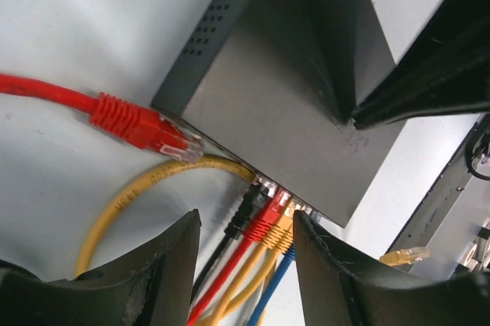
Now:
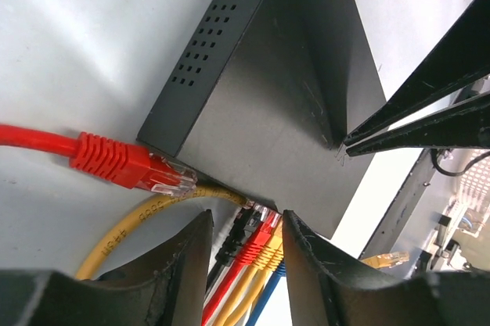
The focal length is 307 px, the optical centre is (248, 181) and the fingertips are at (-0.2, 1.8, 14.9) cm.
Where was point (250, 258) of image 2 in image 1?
[259, 235]
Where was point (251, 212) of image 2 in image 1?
[259, 187]
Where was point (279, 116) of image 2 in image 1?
[285, 89]
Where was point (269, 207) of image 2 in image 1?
[277, 183]
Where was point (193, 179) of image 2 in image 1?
[201, 145]
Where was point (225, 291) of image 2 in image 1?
[233, 267]
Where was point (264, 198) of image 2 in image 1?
[272, 173]
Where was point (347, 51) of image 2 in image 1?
[354, 29]
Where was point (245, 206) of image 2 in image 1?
[254, 182]
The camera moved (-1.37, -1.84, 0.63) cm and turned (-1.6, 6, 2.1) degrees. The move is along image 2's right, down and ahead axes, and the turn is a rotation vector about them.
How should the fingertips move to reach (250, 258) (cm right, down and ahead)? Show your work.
Same point in image 1: (259, 235)
Lens distortion: small
Corrected for the turn = (259, 235) rotated by (1.6, -6, -2.1) degrees = (229, 226)
Parallax in y = 226 - 258 = -32 px
Pixels from centre = 226 - 181 = 45 px
Depth = (focal length * move down - pixels from centre * move ahead) / parallax = (307 * (-1.84) - 45 * 0.63) / (-32) = (-564.88 - 28.35) / (-32) = -593.23 / (-32) = 18.5 cm
Right of the camera = (x - centre x) * depth / focal length = (250 - 248) * 18.5 / 307 = 0.1 cm
Down from the camera = (y - centre y) * depth / focal length = (258 - 181) * 18.5 / 307 = 4.6 cm
From the fingertips = (right, down, depth) - fingertips = (0.1, 4.6, 18.5) - (-0.2, 1.8, 14.9) = (0.3, 2.8, 3.6) cm
Between the fingers? no
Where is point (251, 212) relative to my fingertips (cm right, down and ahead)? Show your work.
Same point in image 1: (259, 187)
Lens distortion: small
Corrected for the turn = (259, 187) rotated by (1.6, -6, -2.1) degrees = (227, 179)
Parallax in y = 179 - 212 = -33 px
Pixels from centre = 179 - 181 = -2 px
Depth = (focal length * move down - pixels from centre * move ahead) / parallax = (307 * (-1.84) - (-2) * 0.63) / (-33) = (-564.88 - (-1.26)) / (-33) = -563.62 / (-33) = 17.1 cm
Right of the camera = (x - centre x) * depth / focal length = (251 - 248) * 17.1 / 307 = 0.2 cm
Down from the camera = (y - centre y) * depth / focal length = (212 - 181) * 17.1 / 307 = 1.7 cm
From the fingertips = (right, down, depth) - fingertips = (0.2, 1.7, 17.1) - (-0.2, 1.8, 14.9) = (0.4, -0.1, 2.2) cm
Between the fingers? maybe
